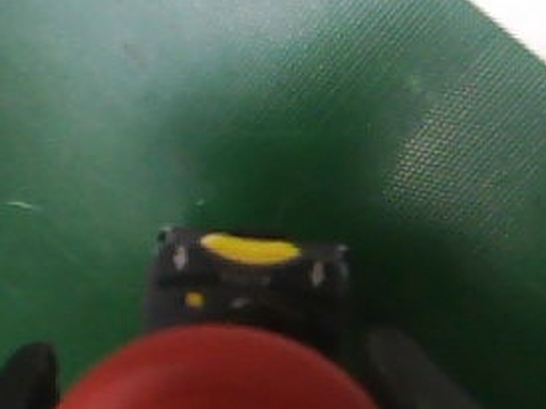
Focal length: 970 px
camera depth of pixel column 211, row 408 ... 85 millimeters
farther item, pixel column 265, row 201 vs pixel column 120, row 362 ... pixel column 265, row 201
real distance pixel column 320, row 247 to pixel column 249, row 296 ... 15 millimeters
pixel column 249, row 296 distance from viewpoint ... 118 millimeters
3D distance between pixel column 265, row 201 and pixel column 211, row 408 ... 89 millimeters
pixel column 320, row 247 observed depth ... 128 millimeters
